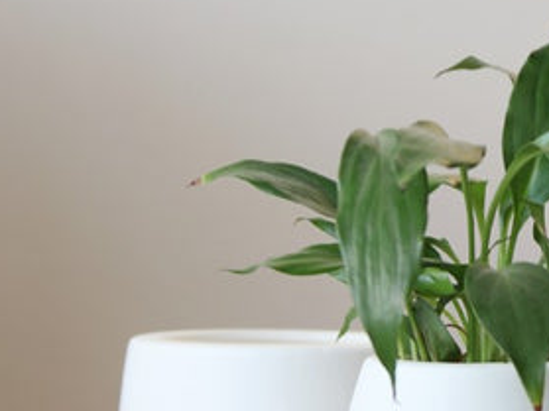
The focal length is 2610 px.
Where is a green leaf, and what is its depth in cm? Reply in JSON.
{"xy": [380, 238], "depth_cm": 80.9}
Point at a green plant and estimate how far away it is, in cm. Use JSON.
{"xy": [514, 205], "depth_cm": 88.5}
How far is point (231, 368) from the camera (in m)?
0.96
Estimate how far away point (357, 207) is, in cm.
81.2
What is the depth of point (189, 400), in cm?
95.9
